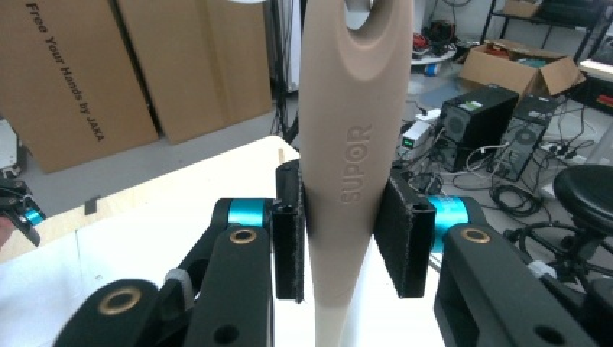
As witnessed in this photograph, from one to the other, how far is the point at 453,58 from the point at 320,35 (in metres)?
3.314

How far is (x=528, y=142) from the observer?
146.9cm

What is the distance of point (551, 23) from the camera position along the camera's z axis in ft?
7.455

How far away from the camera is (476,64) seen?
2.346 meters

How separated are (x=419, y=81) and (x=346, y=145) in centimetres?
282.9

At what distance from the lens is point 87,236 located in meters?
0.555

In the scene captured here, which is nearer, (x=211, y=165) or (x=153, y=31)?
(x=211, y=165)

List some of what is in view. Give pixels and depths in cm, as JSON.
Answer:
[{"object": "beige spoon", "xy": [354, 130], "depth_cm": 7.4}]

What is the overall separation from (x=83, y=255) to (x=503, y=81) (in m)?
2.538

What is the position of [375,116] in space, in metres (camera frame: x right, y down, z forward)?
(0.016, -0.013, 0.073)

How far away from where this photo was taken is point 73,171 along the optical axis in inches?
70.17

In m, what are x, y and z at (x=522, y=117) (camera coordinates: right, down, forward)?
(1.004, -0.256, 1.448)

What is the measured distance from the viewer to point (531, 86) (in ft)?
6.759

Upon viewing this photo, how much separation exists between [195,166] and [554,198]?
64.65 inches

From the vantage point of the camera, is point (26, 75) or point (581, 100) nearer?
point (26, 75)

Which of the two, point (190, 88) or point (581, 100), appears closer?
point (190, 88)

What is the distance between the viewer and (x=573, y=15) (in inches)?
85.05

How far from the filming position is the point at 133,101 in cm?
180.1
